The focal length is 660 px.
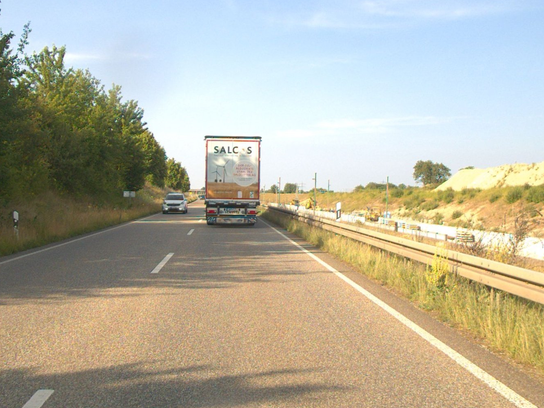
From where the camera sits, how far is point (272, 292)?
10.5m

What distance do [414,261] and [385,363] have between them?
6.32 meters

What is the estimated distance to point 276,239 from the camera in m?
23.4

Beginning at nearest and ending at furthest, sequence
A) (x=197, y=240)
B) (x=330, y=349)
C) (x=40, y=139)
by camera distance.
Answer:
(x=330, y=349) → (x=197, y=240) → (x=40, y=139)

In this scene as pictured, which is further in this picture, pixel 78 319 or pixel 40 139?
pixel 40 139

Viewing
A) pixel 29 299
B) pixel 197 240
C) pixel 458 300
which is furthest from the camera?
pixel 197 240

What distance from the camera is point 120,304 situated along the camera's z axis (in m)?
9.23

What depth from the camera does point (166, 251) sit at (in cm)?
1778

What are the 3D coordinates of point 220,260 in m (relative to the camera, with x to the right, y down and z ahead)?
(-1.22, 1.28, 15.49)

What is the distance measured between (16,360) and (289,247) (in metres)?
13.6

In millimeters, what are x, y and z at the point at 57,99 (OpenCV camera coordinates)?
(-13551, -6285, 40960)

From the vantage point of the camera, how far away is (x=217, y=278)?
12.3 metres

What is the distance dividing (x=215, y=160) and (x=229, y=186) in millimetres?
1275

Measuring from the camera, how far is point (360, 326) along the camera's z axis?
315 inches

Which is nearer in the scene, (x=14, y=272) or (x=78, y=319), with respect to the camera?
(x=78, y=319)

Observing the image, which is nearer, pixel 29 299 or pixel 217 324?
pixel 217 324

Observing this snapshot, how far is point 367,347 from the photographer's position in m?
6.96

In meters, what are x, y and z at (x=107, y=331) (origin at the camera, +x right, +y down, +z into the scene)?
(-1.87, 1.38, 7.45)

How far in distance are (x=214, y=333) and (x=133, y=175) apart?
2434 inches

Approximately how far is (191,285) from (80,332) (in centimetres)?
406

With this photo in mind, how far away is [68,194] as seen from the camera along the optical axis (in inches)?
1607

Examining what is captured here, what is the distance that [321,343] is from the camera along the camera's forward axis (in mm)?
7086

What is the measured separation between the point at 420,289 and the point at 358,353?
3784 mm
